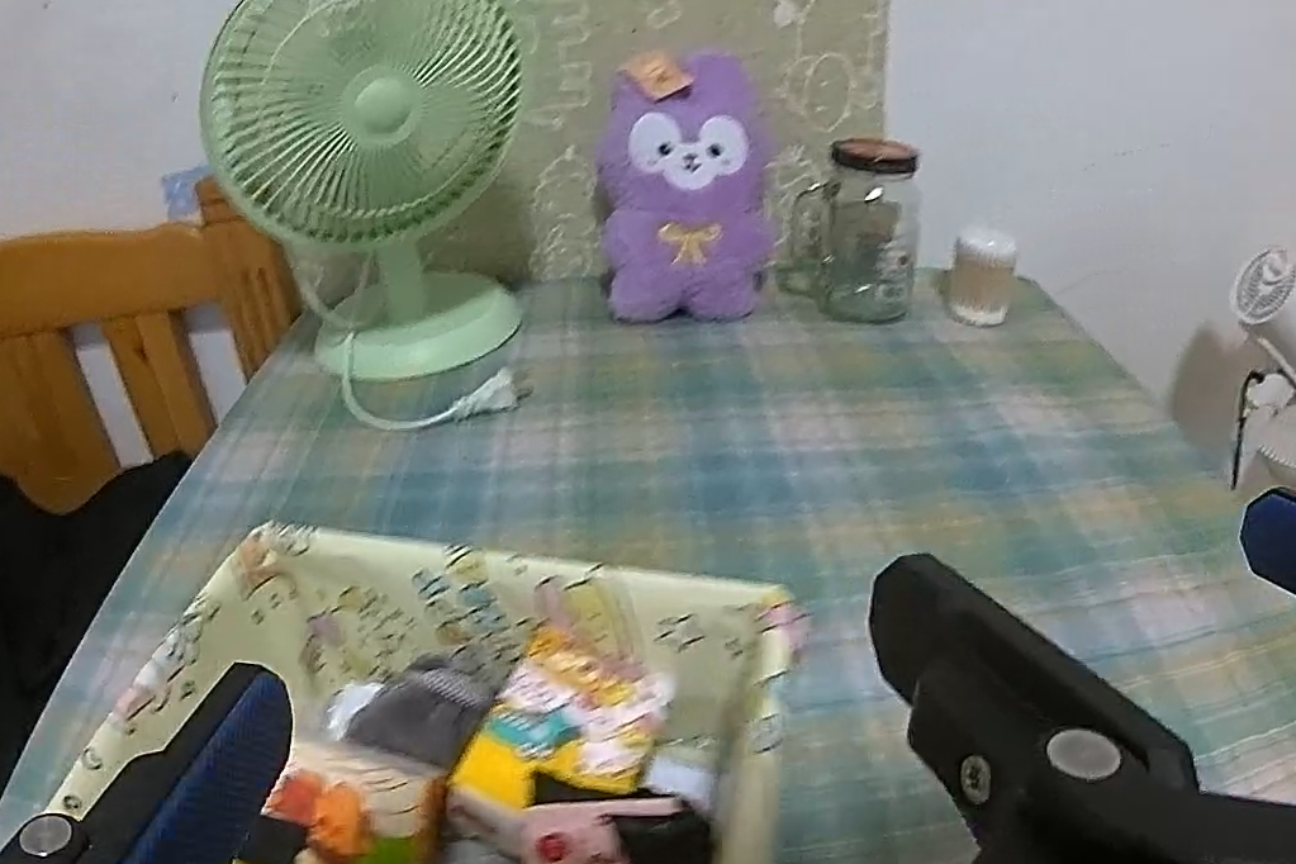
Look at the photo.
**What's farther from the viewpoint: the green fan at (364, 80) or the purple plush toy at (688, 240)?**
the purple plush toy

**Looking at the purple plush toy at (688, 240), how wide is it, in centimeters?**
around 12.5 cm

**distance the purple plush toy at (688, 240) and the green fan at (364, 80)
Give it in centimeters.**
around 27.2 cm

